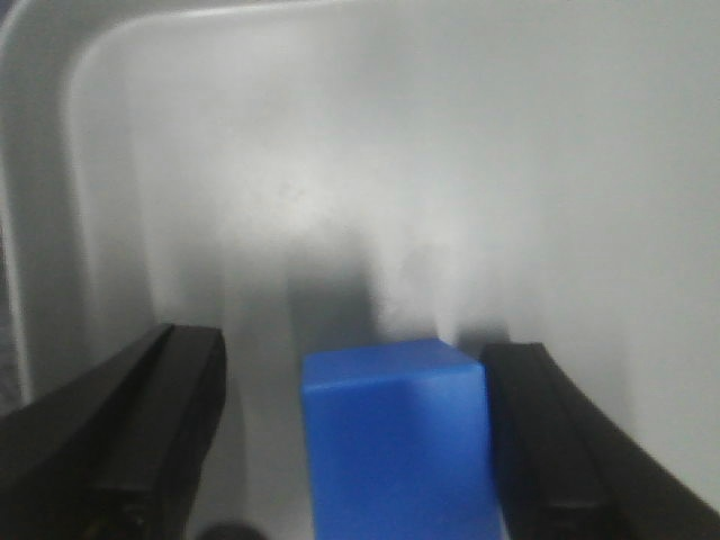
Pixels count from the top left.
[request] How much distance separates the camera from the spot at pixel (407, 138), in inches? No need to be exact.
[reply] 6
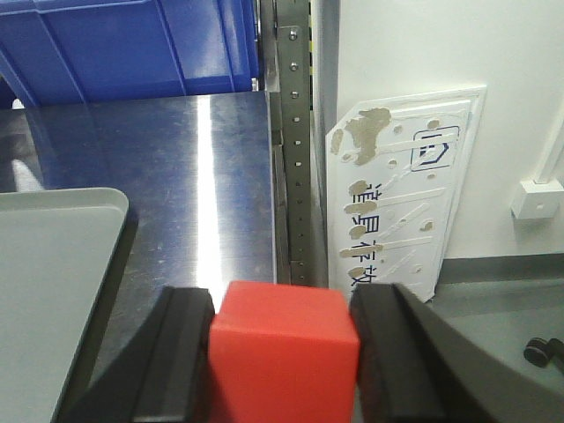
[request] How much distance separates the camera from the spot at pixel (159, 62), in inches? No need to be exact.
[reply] 22
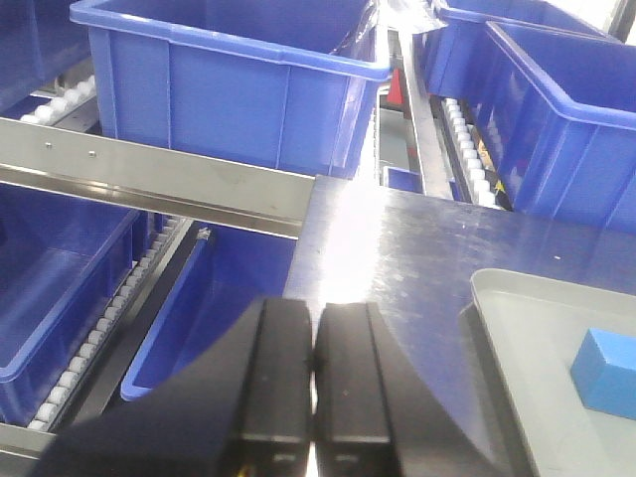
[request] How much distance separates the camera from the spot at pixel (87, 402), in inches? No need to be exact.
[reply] 38
